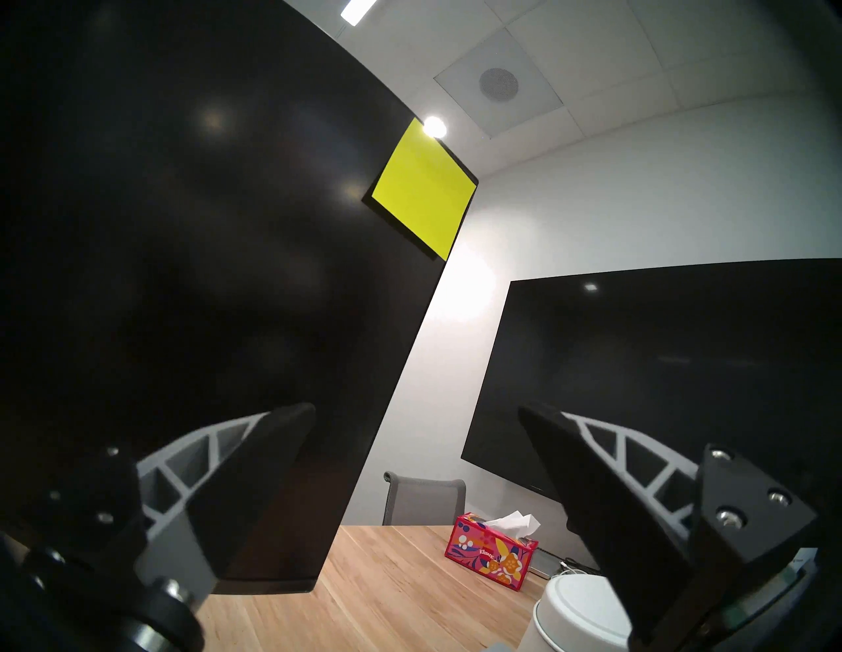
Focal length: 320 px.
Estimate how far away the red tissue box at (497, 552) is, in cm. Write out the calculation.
True span ≈ 22.3 cm
Edges: (451, 533), (528, 566)
Apparent span = √((528 − 451)² + (566 − 533)²) = 84 px
Depth = focal length × true span ÷ apparent span = 320 × 22.3 ÷ 84 = 85.0 cm
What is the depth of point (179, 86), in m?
0.125
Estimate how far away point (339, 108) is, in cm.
18.0
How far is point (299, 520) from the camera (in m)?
0.203
